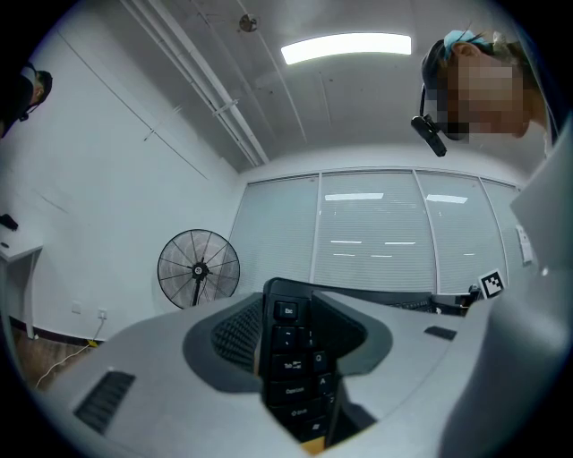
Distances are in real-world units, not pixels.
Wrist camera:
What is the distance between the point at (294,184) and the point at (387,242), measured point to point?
Approx. 89.2 cm
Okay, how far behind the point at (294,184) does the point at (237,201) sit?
Approx. 21.3 cm
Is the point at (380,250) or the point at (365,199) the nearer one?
The point at (380,250)
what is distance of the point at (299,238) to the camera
Approx. 101.1 cm
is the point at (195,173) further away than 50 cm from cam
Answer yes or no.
Yes
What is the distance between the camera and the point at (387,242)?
Approx. 84.3 cm
